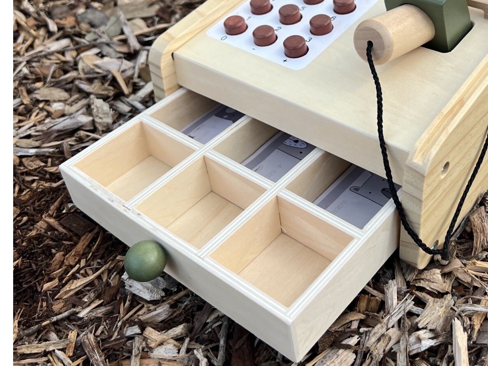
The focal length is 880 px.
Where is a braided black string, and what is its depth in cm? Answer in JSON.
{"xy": [392, 184], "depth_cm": 42.9}
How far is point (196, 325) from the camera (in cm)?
44.9
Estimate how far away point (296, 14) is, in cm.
50.7
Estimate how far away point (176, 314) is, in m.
0.458
